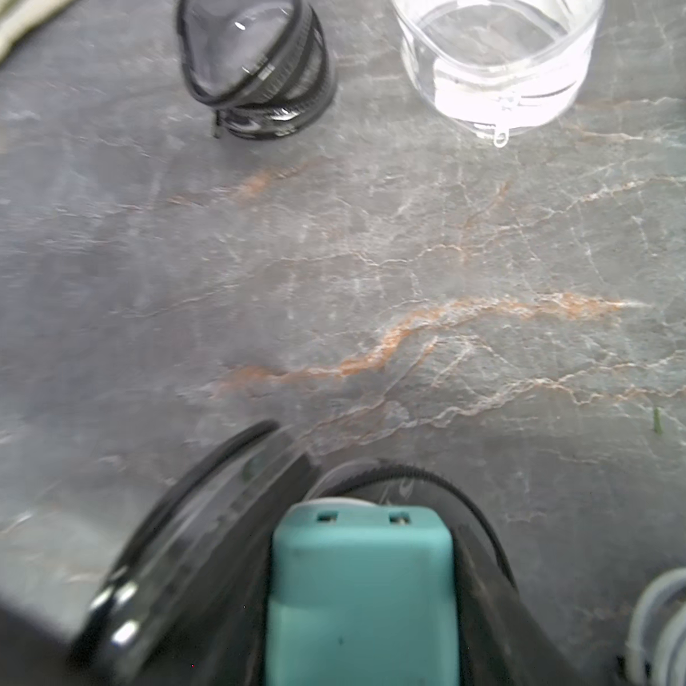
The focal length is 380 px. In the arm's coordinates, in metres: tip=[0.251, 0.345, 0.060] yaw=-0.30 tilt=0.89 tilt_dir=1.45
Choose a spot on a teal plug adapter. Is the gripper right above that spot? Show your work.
Teal plug adapter: at (361, 593)
Where the gripper would land: (359, 552)
Offset right in the picture ≈ 0.004 m
Offset up in the picture ≈ -0.005 m
Picture right, in the arm's axes = (cos(yaw), sin(yaw)) = (cos(-0.30), sin(-0.30)) = (0.955, -0.296)
Picture up, in the arm's axes = (-sin(yaw), cos(yaw)) = (0.296, 0.955)
Move = offset right × picture right + offset up × picture up = 0.004 × (0.955, -0.296) + (-0.005) × (0.296, 0.955) = (0.002, -0.006) m
Goal = tip + move = (0.251, 0.345) + (0.002, -0.006) = (0.253, 0.339) m
Distance to move = √(0.002² + (-0.006)²) = 0.006 m
Lined up (within 0.02 m)? 0.006 < 0.02, so yes
